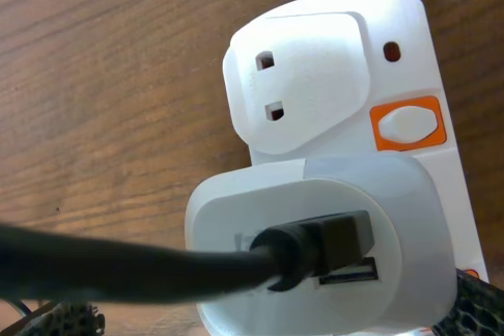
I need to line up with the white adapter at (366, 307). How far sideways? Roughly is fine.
right by 1 inch
